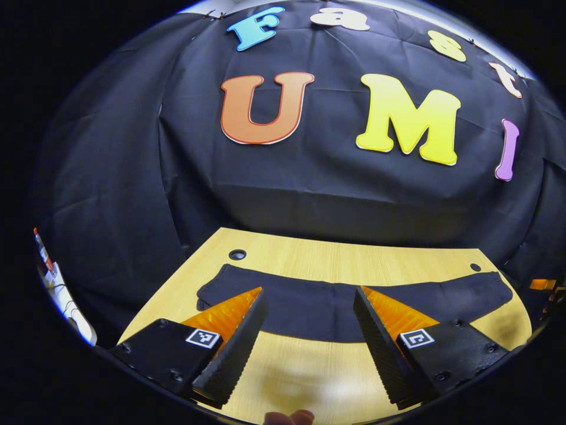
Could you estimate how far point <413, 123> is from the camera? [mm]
398 millimetres
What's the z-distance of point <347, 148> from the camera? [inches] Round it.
19 inches
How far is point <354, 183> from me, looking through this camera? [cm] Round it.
52 centimetres
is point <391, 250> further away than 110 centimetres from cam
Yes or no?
No
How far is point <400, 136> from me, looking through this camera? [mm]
428 millimetres
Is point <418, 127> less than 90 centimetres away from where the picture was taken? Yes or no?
Yes
